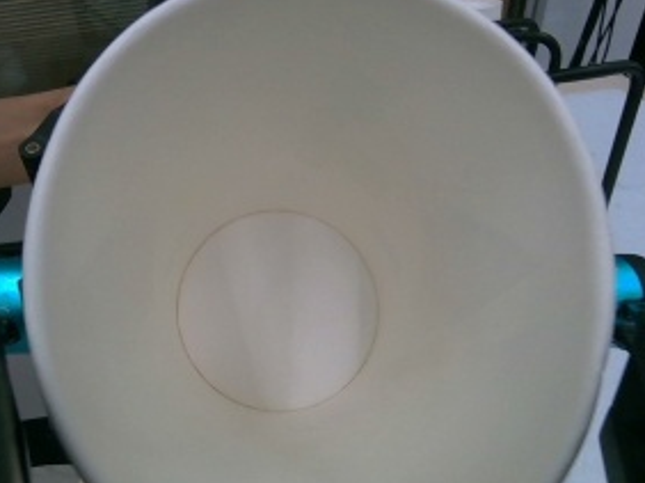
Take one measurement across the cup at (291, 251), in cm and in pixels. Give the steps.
Physical size ≈ 8.2 cm
Edges: (26, 251), (609, 251)
Size in pixels = 609 − 26 = 583 px
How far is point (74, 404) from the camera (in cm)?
6.7
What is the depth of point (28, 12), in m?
1.75
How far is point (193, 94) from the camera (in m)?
0.08
